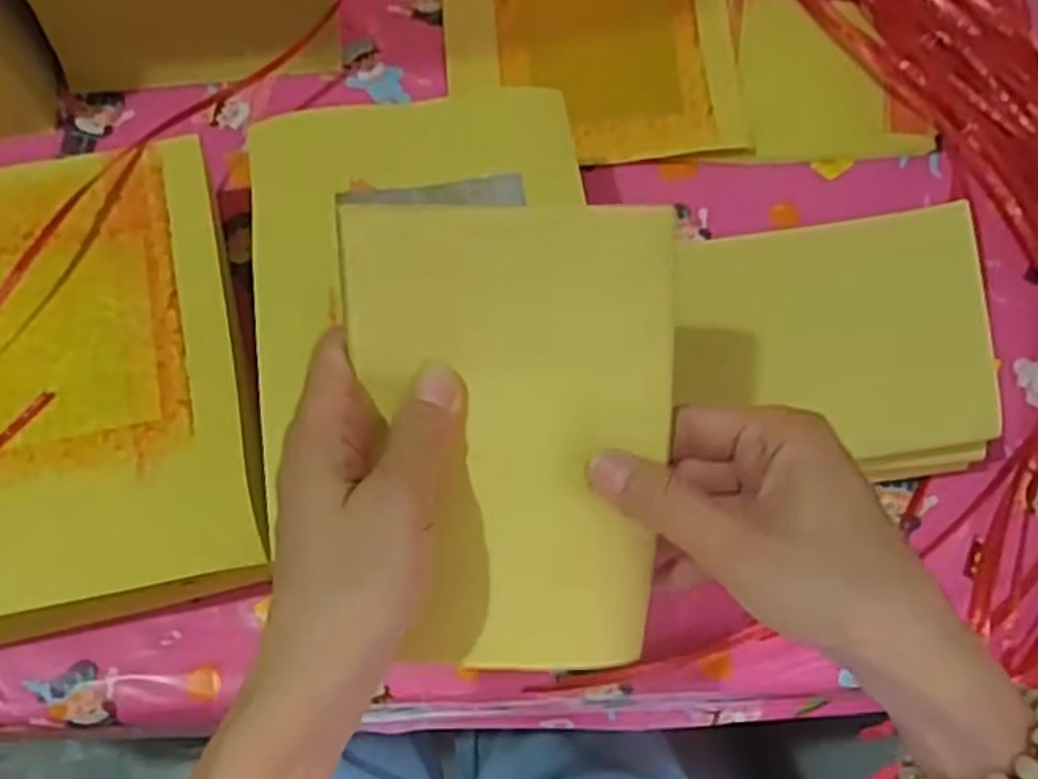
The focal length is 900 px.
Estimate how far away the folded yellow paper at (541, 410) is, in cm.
31.7
